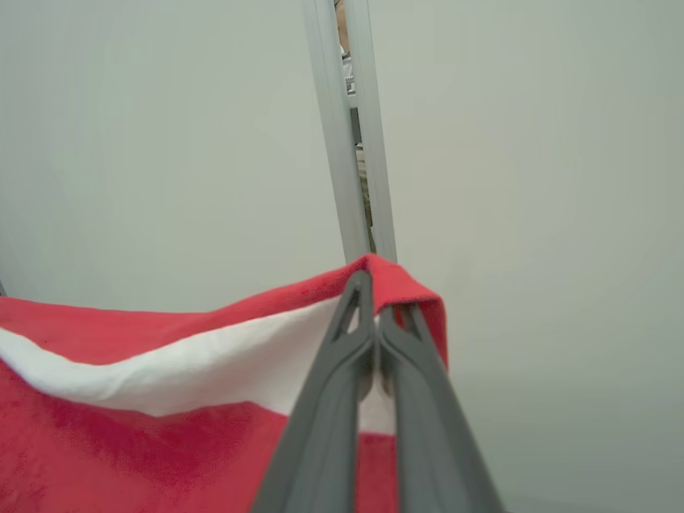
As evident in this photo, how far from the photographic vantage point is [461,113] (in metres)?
0.476

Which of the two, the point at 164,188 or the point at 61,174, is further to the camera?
the point at 61,174

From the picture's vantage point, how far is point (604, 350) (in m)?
0.504

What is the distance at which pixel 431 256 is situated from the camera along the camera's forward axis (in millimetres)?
554

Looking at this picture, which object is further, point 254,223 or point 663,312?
point 254,223

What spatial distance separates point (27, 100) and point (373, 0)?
72.0cm

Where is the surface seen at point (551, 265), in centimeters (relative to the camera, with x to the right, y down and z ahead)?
(26.6, 1.2, 49.5)

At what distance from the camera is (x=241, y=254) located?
69.4 centimetres

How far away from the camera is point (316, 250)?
0.630m

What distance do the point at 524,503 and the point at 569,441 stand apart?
0.525 feet

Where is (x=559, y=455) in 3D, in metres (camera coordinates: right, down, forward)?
(0.326, 0.300, 0.583)

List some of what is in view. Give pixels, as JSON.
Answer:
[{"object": "garment", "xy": [89, 428]}]

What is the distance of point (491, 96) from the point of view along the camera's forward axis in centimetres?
45.5

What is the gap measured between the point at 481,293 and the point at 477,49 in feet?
1.011

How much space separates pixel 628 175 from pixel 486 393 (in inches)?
14.05

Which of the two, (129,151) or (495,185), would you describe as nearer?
(495,185)

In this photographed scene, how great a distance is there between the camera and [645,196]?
1.407 ft

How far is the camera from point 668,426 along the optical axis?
503 mm
